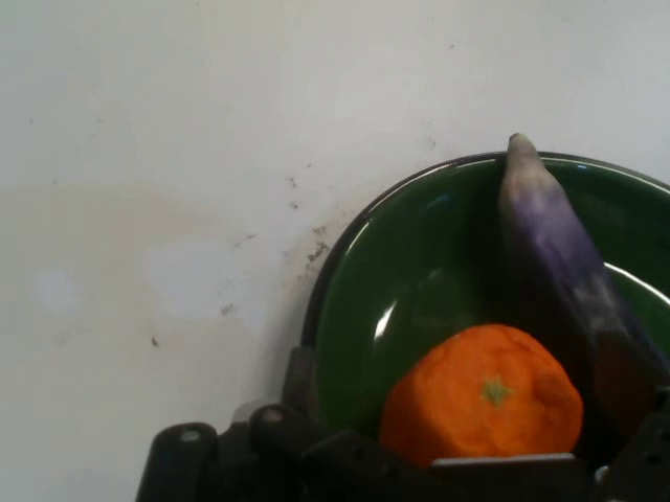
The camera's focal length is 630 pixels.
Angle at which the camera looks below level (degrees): 55 degrees
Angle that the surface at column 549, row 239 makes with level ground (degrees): 21 degrees
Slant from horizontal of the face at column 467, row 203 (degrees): 49 degrees
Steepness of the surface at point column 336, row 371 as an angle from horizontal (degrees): 52 degrees
